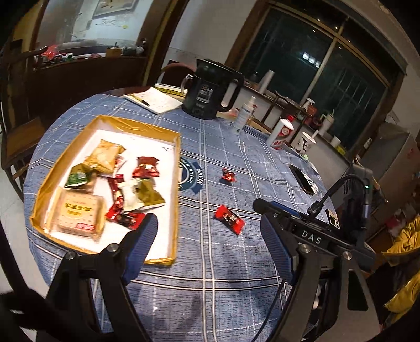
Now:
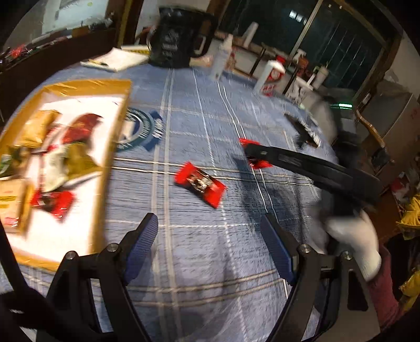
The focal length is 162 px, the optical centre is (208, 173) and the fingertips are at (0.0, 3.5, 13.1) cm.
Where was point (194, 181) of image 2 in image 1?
[227, 217]
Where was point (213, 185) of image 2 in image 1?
[237, 221]
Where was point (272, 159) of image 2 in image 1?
[275, 205]
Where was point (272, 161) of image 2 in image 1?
[276, 206]
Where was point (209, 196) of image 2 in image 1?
[234, 227]
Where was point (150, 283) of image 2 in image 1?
[199, 275]
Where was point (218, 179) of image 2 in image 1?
[239, 217]
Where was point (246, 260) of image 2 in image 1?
[255, 268]
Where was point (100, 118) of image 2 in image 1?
[158, 161]
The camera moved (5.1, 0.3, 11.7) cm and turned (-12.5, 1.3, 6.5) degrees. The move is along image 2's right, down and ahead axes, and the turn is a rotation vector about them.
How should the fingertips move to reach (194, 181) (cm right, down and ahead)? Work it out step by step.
Match in image 1: (227, 217)
Lens distortion: small
With the camera's turn undone = (227, 217) rotated by (12.5, -1.3, -6.5) degrees = (225, 179)
Shift in x = 225 − 194 = 31 px
Pixels from centre = 225 − 208 = 17 px
Depth = (focal length × move right − pixels from centre × move ahead) / shift = (162 × 5.1 − 17 × 11.7) / 31 = (826.2 − 198.9) / 31 = 627.3 / 31 = 20.2 cm
Right of the camera = (x − centre x) × depth / focal length = (194 − 208) × 20.2 / 162 = -1.7 cm
Down from the camera = (y − centre y) × depth / focal length = (181 − 173) × 20.2 / 162 = 1.0 cm
Offset = (right, down, depth) − fingertips = (-1.7, 1.0, 20.2) − (0.0, 3.5, 13.1) = (-1.7, -2.5, 7.1) cm
Would the fingertips close on that exact spot? no
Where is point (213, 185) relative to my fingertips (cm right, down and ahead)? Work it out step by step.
Match in image 1: (237, 221)
Lens distortion: too large to triangulate
Estimated depth ≈ 20.4 cm
Right of the camera = (x − centre x) × depth / focal length = (213 − 208) × 20.4 / 162 = 0.6 cm
Down from the camera = (y − centre y) × depth / focal length = (185 − 173) × 20.4 / 162 = 1.5 cm
Offset = (right, down, depth) − fingertips = (0.6, 1.5, 20.4) − (0.0, 3.5, 13.1) = (0.6, -2.0, 7.3) cm
Would the fingertips close on that exact spot? no
